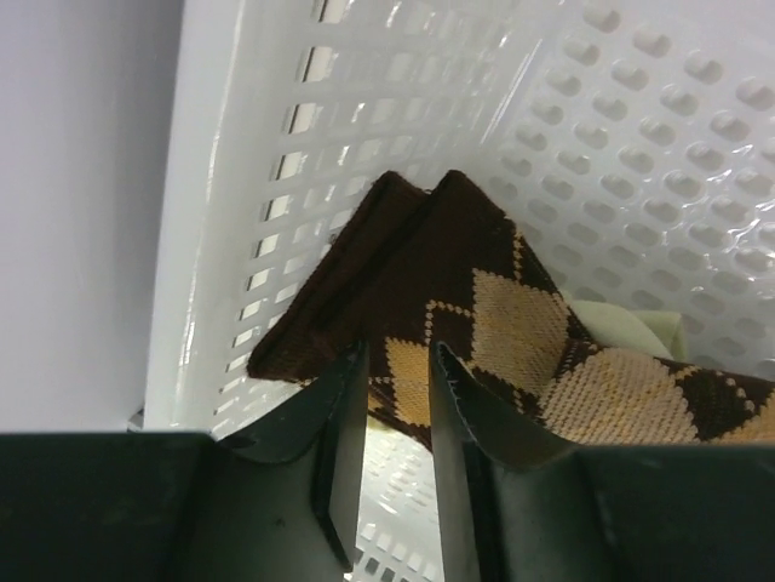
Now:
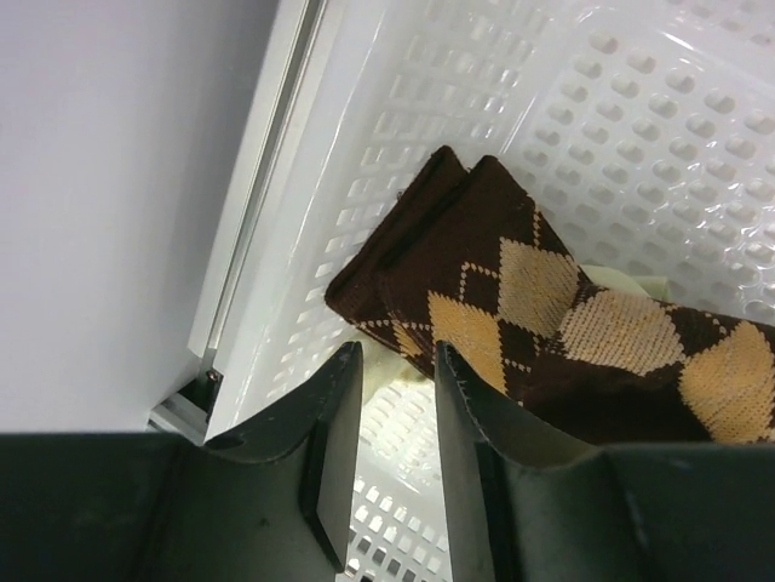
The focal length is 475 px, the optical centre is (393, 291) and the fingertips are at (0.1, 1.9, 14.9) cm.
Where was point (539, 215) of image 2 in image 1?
[521, 240]
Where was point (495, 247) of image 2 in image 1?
[468, 281]
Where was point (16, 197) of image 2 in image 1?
out of view
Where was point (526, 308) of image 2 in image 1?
[505, 355]
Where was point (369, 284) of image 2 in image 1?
[303, 346]
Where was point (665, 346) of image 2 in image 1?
[674, 427]
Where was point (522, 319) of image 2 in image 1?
[500, 369]
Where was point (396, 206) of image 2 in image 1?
[330, 252]
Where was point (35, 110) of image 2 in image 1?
out of view
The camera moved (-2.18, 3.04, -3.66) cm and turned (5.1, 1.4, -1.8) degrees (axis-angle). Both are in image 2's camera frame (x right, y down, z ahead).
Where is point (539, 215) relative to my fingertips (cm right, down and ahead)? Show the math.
Same point in image 1: (521, 240)
Lens distortion: small
With the camera's turn undone = (521, 240) rotated by (-5.1, -1.4, 1.8) degrees = (509, 286)
Parallax in y = 286 − 215 = 71 px
Pixels from centre = 286 − 291 = -5 px
Depth = (focal length × move down − pixels from centre × move ahead) ÷ parallax = (475 × 3.04 − (-5) × (-3.66)) ÷ 71 = (1444 − 18.3) ÷ 71 = 1425.7 ÷ 71 = 20.1 cm
Right of the camera = (x − centre x) × depth ÷ focal length = (539 − 393) × 20.1 ÷ 475 = 6.2 cm
Down from the camera = (y − centre y) × depth ÷ focal length = (215 − 291) × 20.1 ÷ 475 = -3.2 cm
Offset = (right, down, depth) − fingertips = (6.2, -3.2, 20.1) − (0.1, 1.9, 14.9) = (6.1, -5.1, 5.2) cm
Would closing now pinch that exact spot? no
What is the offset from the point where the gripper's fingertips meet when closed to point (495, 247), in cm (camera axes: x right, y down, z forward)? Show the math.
Same point in image 1: (468, 281)
Lens distortion: small
With the camera's turn undone = (468, 281) rotated by (-5.1, -1.4, 1.8) degrees = (456, 325)
Parallax in y = 325 − 247 = 78 px
Pixels from centre = 325 − 291 = 34 px
Depth = (focal length × move down − pixels from centre × move ahead) ÷ parallax = (475 × 3.04 − 34 × (-3.66)) ÷ 78 = (1444 − (-124.44)) ÷ 78 = 1568.44 ÷ 78 = 20.1 cm
Right of the camera = (x − centre x) × depth ÷ focal length = (495 − 393) × 20.1 ÷ 475 = 4.3 cm
Down from the camera = (y − centre y) × depth ÷ focal length = (247 − 291) × 20.1 ÷ 475 = -1.9 cm
Offset = (right, down, depth) − fingertips = (4.3, -1.9, 20.1) − (0.1, 1.9, 14.9) = (4.2, -3.8, 5.2) cm
Would closing now pinch that exact spot? no
